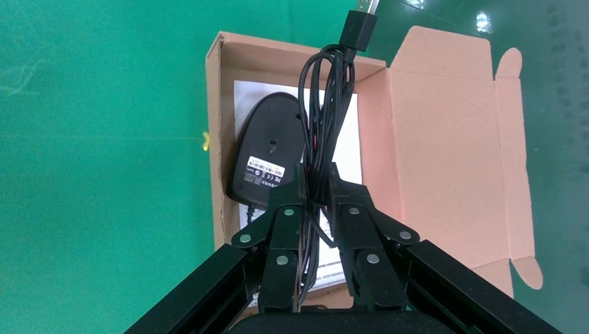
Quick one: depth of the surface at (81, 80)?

around 222 mm

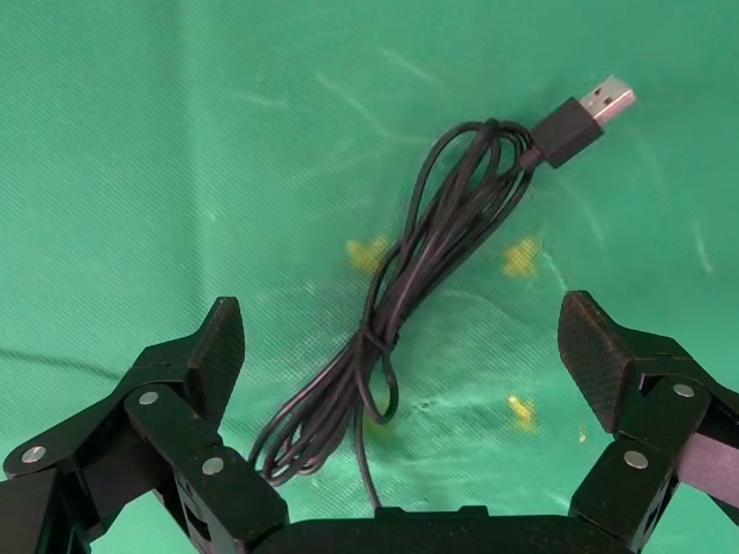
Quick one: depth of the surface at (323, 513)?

around 169 mm

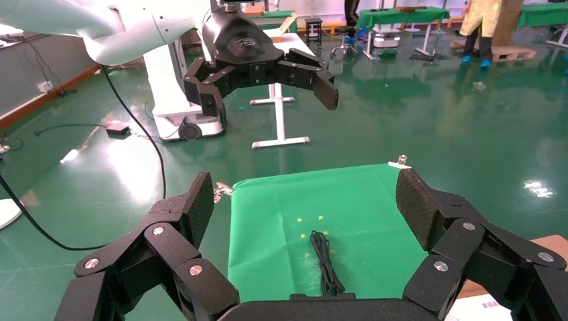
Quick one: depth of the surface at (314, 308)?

around 69 mm

